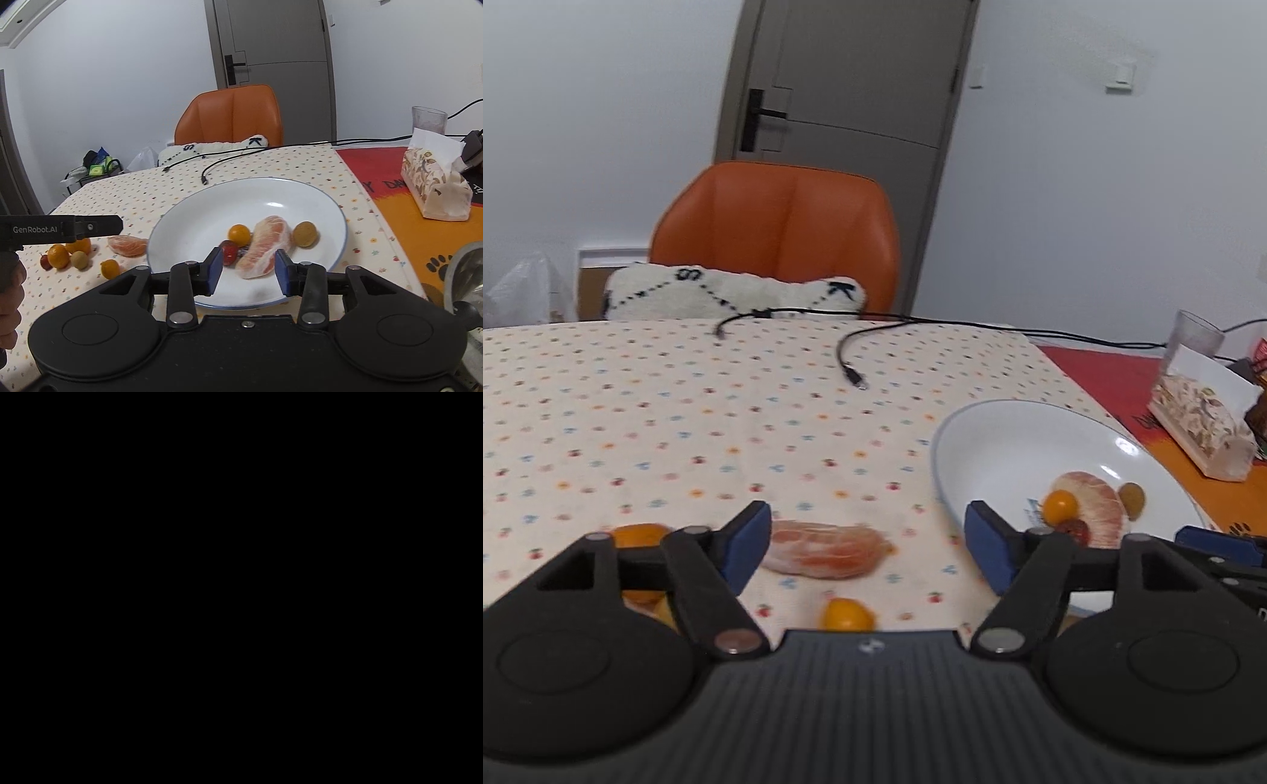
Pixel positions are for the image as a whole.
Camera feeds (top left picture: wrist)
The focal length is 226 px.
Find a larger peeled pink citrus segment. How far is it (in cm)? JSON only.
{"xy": [265, 246], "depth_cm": 21.7}
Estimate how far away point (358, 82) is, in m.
1.105
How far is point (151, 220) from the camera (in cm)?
33.2
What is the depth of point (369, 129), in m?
1.125
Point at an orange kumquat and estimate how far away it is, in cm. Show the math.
Location: (239, 234)
Opposite edges: (230, 228), (250, 242)
Span in the image = sqrt((250 - 230)**2 + (242 - 228)**2) = 24 px
Actual span ~ 2.6 cm
Distance = focal length * actual span / span in the image = 226 * 2.6 / 24 = 24.5 cm
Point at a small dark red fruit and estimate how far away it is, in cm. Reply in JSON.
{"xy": [229, 252], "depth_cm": 21.6}
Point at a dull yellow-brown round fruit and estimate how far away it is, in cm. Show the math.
Location: (305, 234)
Opposite edges: (298, 224), (311, 246)
Span in the image = sqrt((311 - 298)**2 + (246 - 224)**2) = 26 px
Actual span ~ 2.7 cm
Distance = focal length * actual span / span in the image = 226 * 2.7 / 26 = 23.5 cm
